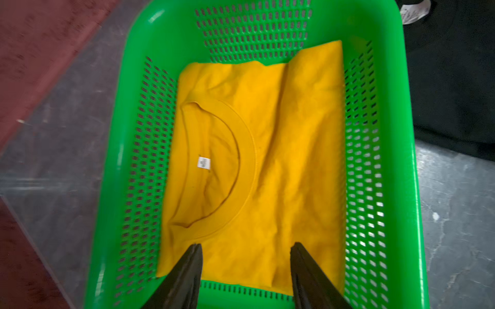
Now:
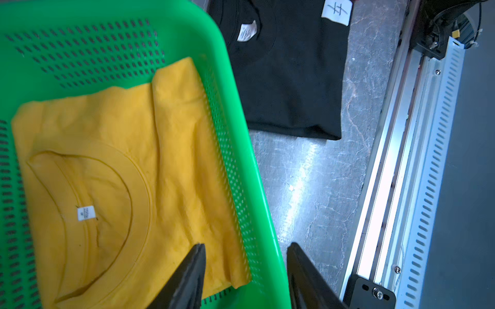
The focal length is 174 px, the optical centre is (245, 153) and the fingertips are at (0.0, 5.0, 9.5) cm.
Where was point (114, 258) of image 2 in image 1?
[213, 210]
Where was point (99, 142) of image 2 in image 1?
[230, 107]
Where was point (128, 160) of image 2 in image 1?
[247, 130]
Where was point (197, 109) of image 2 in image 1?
[332, 98]
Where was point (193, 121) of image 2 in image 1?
[324, 110]
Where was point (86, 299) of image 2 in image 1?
[187, 232]
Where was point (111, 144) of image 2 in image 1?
[238, 112]
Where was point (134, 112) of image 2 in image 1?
[265, 88]
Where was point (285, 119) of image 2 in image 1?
[451, 126]
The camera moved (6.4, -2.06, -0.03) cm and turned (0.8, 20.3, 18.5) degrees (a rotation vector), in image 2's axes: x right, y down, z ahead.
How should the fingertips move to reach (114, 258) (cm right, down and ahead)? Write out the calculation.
Same point in image 1: (213, 210)
Lens distortion: small
Without the rotation = (213, 210) rotated by (-0.8, -20.3, -18.5) degrees = (167, 239)
Shift in x = 167 - 114 = 53 px
Pixels from centre = 167 - 245 = -78 px
Depth = (focal length * move right - pixels from centre * move ahead) / shift = (174 * 6.4 - (-78) * (-0.03)) / 53 = (1113.6 - 2.34) / 53 = 1111.26 / 53 = 21.0 cm
Right of the camera ≈ -16.0 cm
Down from the camera ≈ 12.1 cm
From the fingertips = (right, down, depth) - fingertips = (-16.0, 12.1, 21.0) - (0.0, 5.0, 9.5) = (-16.0, 7.1, 11.5) cm
Would the fingertips close on that exact spot? no
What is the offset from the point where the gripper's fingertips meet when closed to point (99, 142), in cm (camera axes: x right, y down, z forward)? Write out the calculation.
Same point in image 1: (230, 107)
Lens distortion: small
Without the rotation = (230, 107) rotated by (-0.8, -20.3, -18.5) degrees = (148, 123)
Shift in x = 148 - 99 = 49 px
Pixels from centre = 148 - 245 = -97 px
Depth = (focal length * move right - pixels from centre * move ahead) / shift = (174 * 6.4 - (-97) * (-0.03)) / 49 = (1113.6 - 2.91) / 49 = 1110.69 / 49 = 22.7 cm
Right of the camera ≈ -19.2 cm
Down from the camera ≈ -1.3 cm
From the fingertips = (right, down, depth) - fingertips = (-19.2, -1.3, 22.7) - (0.0, 5.0, 9.5) = (-19.2, -6.3, 13.2) cm
Would the fingertips close on that exact spot? no
